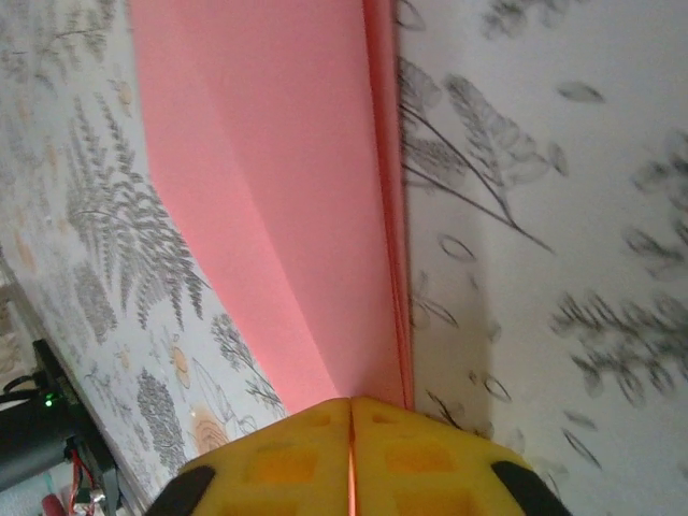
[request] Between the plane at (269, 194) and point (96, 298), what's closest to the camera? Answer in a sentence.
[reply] Comparing the plane at (269, 194) with point (96, 298), the nearer to the camera is the plane at (269, 194).
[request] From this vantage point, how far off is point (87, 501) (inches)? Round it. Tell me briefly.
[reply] Point (87, 501) appears at a camera distance of 14 inches.
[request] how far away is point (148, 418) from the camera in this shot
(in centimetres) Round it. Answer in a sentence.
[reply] Seen from the camera, point (148, 418) lies at a depth of 22 centimetres.
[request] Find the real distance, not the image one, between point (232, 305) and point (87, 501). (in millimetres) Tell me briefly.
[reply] The straight-line distance between point (232, 305) and point (87, 501) is 351 millimetres.
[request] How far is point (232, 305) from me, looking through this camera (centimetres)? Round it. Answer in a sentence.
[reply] Relative to the camera, point (232, 305) sits at a depth of 12 centimetres.
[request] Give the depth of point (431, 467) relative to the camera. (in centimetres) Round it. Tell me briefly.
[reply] Point (431, 467) appears at a camera distance of 7 centimetres.
